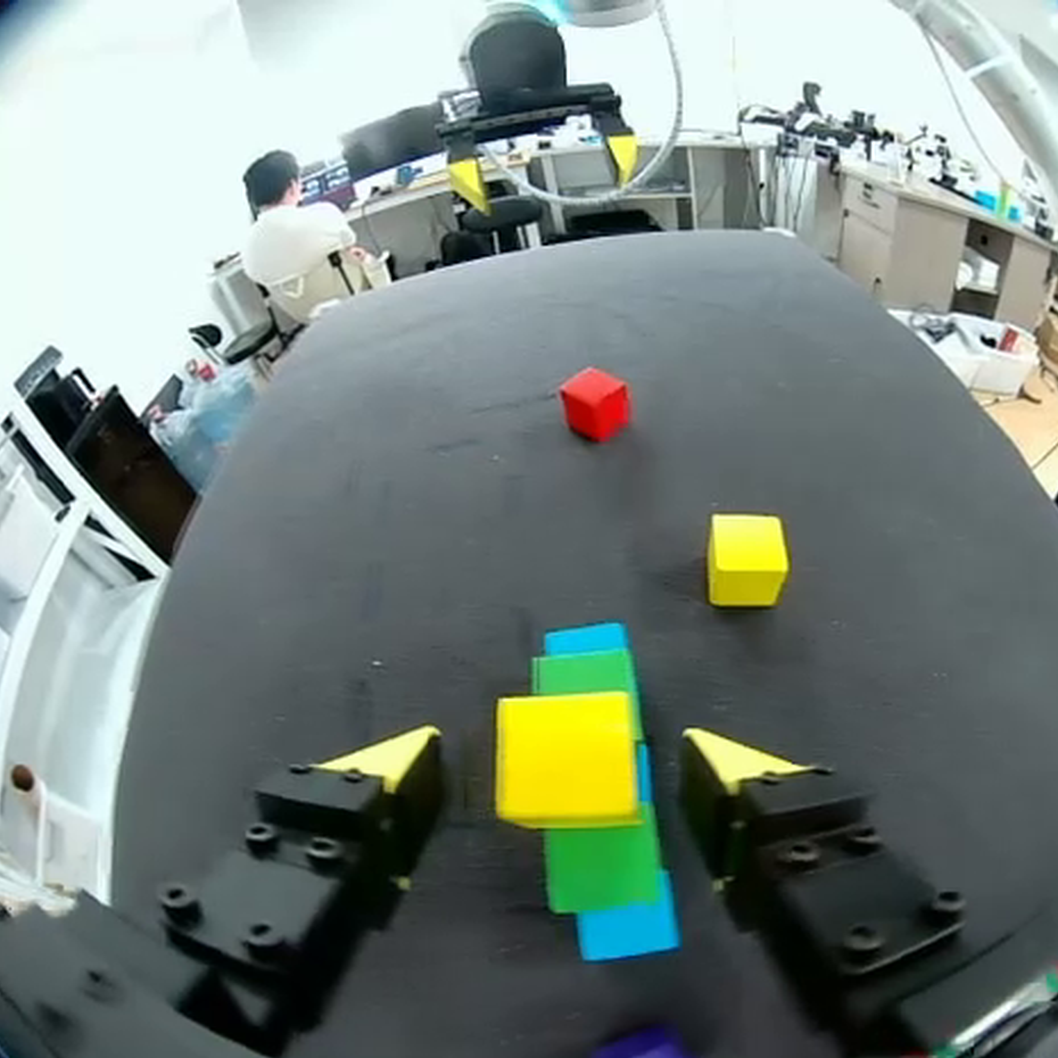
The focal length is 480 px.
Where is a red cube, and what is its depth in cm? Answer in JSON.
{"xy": [594, 397], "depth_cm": 27.2}
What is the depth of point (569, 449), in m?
0.294
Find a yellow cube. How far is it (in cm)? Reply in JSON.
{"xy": [747, 551], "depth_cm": 19.4}
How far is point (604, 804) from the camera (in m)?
0.097
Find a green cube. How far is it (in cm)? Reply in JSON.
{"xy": [606, 865], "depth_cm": 10.9}
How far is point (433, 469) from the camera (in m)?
0.303
